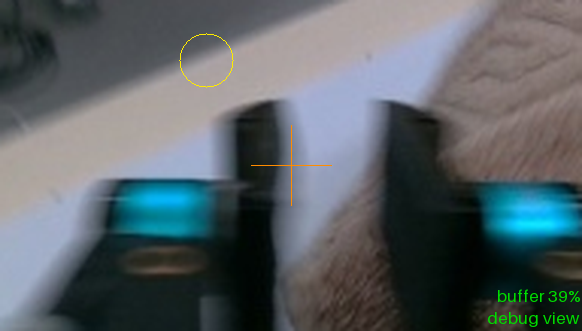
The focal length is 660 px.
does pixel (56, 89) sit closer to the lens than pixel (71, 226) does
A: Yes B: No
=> B: No
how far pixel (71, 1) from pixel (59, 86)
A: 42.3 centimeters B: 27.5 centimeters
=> B: 27.5 centimeters
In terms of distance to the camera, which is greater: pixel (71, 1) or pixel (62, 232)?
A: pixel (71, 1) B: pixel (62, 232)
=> A: pixel (71, 1)
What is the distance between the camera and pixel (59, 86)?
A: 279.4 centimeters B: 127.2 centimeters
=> B: 127.2 centimeters
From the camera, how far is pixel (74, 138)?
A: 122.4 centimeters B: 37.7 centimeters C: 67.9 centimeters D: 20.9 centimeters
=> B: 37.7 centimeters
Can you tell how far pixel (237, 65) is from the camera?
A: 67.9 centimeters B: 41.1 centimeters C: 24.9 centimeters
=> B: 41.1 centimeters
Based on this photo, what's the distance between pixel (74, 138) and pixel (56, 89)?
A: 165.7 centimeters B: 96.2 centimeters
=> B: 96.2 centimeters
